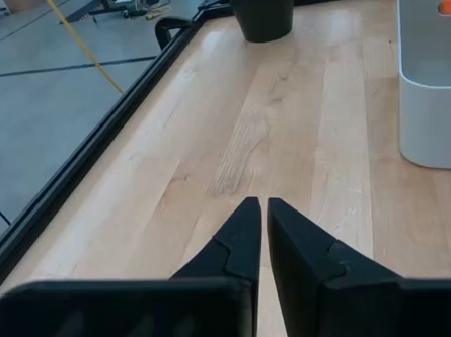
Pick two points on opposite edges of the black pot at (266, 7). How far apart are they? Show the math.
Physical span ~ 9.5 cm
Edges: (232, 7), (293, 7)
Span in pixels = 293 - 232 = 61 px
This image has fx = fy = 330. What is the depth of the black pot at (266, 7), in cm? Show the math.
Distance from the camera = focal length * physical span / span in pixels = 330 * 9.5 / 61 = 51.4 cm
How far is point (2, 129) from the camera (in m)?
2.359
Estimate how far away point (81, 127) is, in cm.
212.6
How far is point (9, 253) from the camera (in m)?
0.296
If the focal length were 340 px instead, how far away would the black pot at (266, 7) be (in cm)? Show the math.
Distance from the camera = focal length * physical span / span in pixels = 340 * 9.5 / 61 = 53.0 cm
